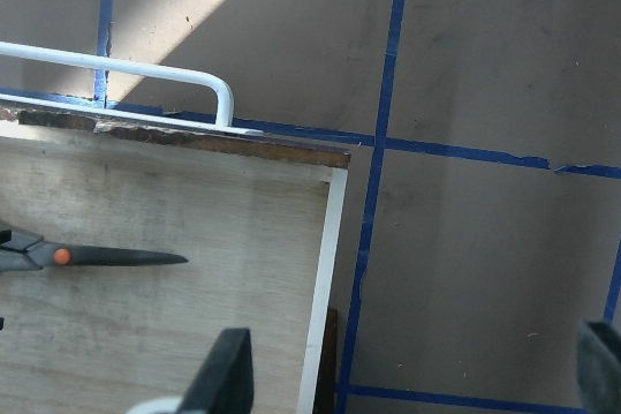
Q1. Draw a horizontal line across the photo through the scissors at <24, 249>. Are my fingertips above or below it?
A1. Below

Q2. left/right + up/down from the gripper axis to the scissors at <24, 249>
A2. 9.2 in left, 1.2 in down

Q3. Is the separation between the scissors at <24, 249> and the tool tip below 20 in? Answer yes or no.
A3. Yes

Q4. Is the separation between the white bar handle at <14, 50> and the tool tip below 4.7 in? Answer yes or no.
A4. No

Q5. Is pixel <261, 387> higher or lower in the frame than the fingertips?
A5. Lower

